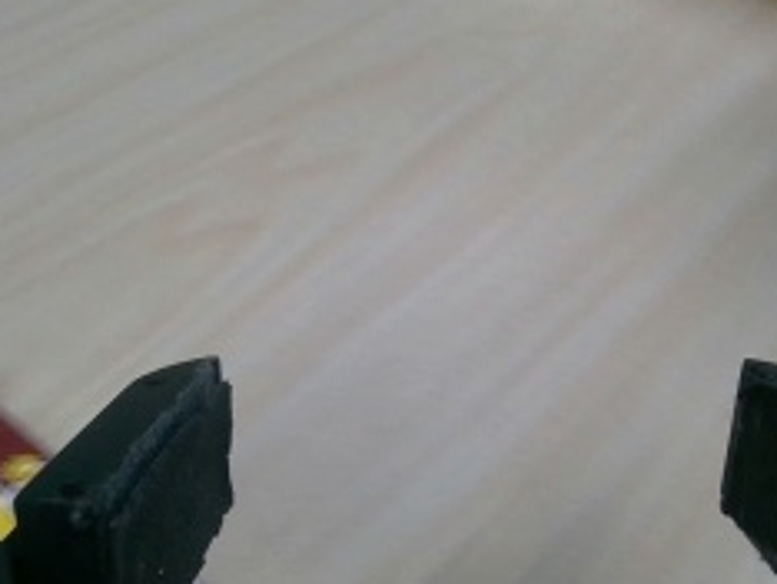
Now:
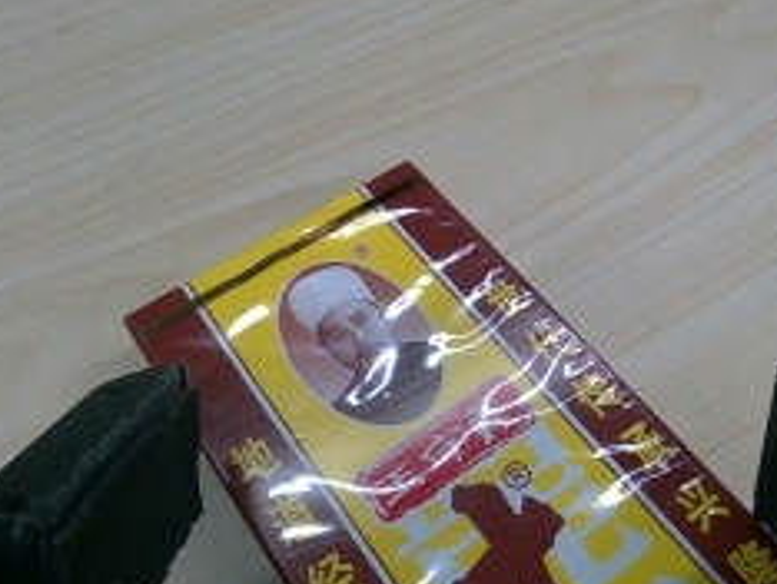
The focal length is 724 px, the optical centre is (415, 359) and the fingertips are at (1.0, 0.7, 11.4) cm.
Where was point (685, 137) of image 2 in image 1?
[244, 269]
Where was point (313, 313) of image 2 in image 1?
out of view
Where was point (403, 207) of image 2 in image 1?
out of view
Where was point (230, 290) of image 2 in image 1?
out of view
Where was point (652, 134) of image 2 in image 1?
[215, 272]
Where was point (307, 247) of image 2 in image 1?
out of view
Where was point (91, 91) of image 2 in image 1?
out of view
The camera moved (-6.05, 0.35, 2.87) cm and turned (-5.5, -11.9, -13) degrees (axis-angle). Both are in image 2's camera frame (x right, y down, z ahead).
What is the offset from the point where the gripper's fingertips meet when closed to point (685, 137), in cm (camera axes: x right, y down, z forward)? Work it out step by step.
In image 1: (244, 269)
Lens distortion: small
Corrected for the turn = (244, 269) rotated by (5.5, 11.9, 13) degrees = (427, 181)
Shift in x = 427 − 685 = -258 px
Pixels from centre = 427 − 415 = 12 px
Depth = (focal length × move right − pixels from centre × move ahead) ÷ shift = (724 × (-6.05) − 12 × 2.87) ÷ (-258) = (-4380.2 − 34.44) ÷ (-258) = -4414.64 ÷ (-258) = 17.1 cm
Right of the camera = (x − centre x) × depth ÷ focal length = (685 − 415) × 17.1 ÷ 724 = 6.4 cm
Down from the camera = (y − centre y) × depth ÷ focal length = (137 − 359) × 17.1 ÷ 724 = -5.2 cm
Offset = (right, down, depth) − fingertips = (6.4, -5.2, 17.1) − (1.0, 0.7, 11.4) = (5.4, -5.9, 5.7) cm
Is that point where the fingertips would close? no
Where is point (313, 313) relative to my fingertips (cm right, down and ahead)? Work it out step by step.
In image 1: out of view, so can't triangulate
Depth by eye ≈ 11.9 cm
Right of the camera = (x − centre x) × depth ÷ focal length = (313 − 415) × 11.9 ÷ 724 = -1.7 cm
Down from the camera = (y − centre y) × depth ÷ focal length = (313 − 359) × 11.9 ÷ 724 = -0.8 cm
Offset = (right, down, depth) − fingertips = (-1.7, -0.8, 11.9) − (1.0, 0.7, 11.4) = (-2.7, -1.5, 0.5) cm
Is that point where the fingertips would close? maybe
